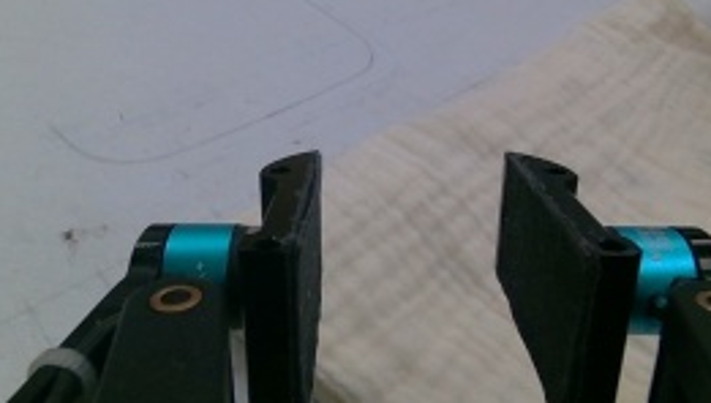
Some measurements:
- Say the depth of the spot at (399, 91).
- approx. 259mm
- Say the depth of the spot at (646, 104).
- approx. 281mm
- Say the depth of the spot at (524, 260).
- approx. 94mm
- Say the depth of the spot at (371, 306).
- approx. 177mm
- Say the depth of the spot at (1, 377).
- approx. 146mm
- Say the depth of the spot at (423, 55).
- approx. 283mm
